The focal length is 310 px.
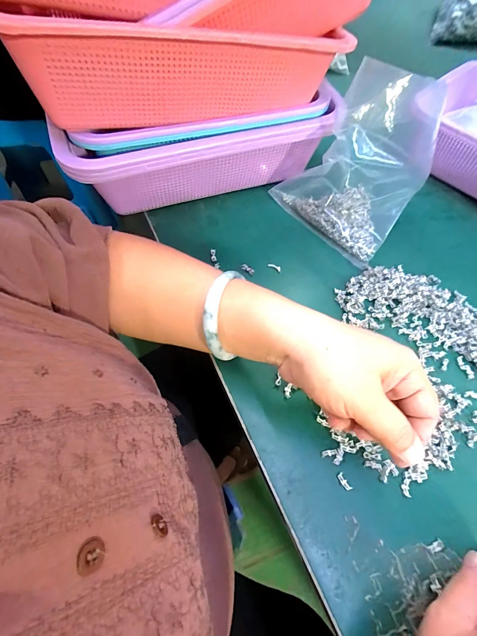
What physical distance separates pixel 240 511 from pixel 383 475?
0.687 m

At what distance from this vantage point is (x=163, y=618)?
15.2cm

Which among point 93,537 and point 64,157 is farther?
point 64,157

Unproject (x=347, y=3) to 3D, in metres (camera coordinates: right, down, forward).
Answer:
(0.096, -0.280, 0.274)

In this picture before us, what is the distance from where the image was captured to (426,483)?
240 mm

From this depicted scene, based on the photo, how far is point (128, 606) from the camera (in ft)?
0.478

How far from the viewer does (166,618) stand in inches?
6.01

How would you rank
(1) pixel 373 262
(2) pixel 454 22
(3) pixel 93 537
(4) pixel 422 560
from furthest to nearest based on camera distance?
(2) pixel 454 22 → (1) pixel 373 262 → (4) pixel 422 560 → (3) pixel 93 537

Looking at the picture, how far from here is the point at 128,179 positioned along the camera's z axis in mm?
294

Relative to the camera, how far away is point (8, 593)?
121 millimetres

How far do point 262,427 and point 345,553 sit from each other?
10.2 centimetres

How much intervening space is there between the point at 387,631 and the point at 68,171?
420 mm

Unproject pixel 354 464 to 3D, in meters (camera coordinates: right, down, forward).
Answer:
(0.092, 0.116, 0.246)

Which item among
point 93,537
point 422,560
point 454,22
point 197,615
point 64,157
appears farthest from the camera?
point 454,22

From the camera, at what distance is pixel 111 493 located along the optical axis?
0.518 feet

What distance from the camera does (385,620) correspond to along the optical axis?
0.202 metres

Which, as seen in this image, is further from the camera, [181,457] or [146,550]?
[181,457]

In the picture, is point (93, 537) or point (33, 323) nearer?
point (93, 537)

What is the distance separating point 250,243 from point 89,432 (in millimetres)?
253

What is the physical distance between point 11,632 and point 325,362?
6.83 inches

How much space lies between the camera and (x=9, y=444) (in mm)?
138

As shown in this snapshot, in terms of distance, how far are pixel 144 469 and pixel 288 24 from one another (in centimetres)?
37.3

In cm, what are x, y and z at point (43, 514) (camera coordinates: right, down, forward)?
(-8.6, 8.6, 13.5)
